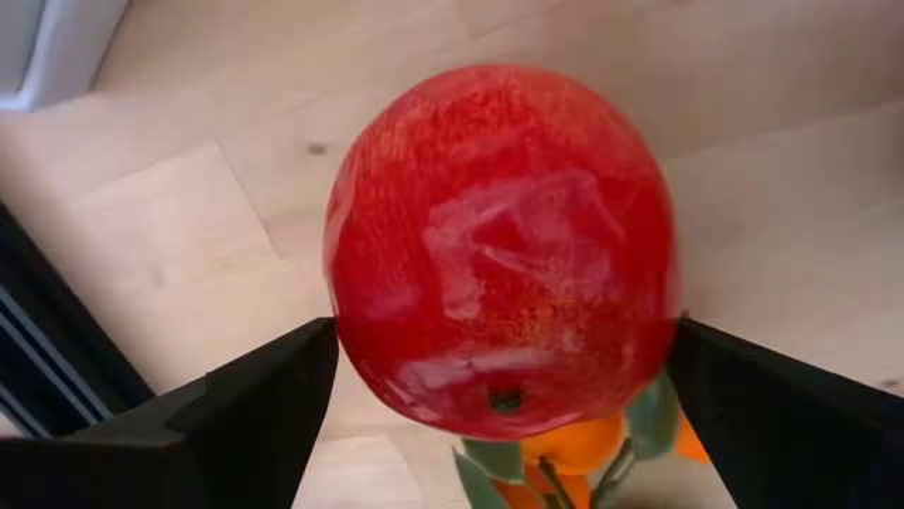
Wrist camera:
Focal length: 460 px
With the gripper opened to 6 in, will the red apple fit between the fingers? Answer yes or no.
yes
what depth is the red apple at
3.1 in
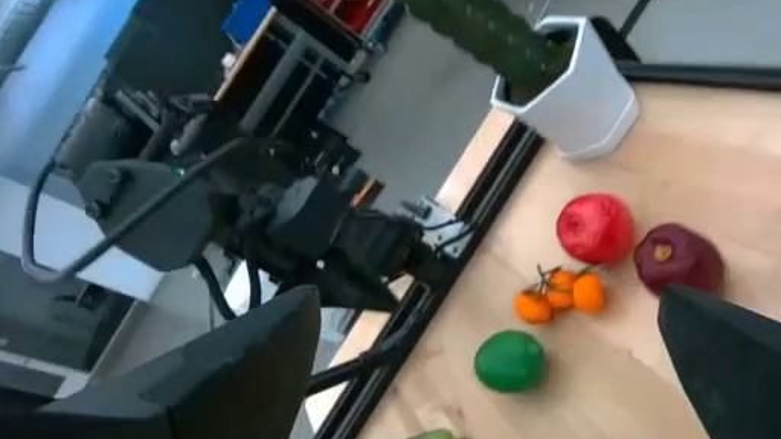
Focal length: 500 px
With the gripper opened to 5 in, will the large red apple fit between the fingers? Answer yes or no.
yes
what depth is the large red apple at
19.8 in
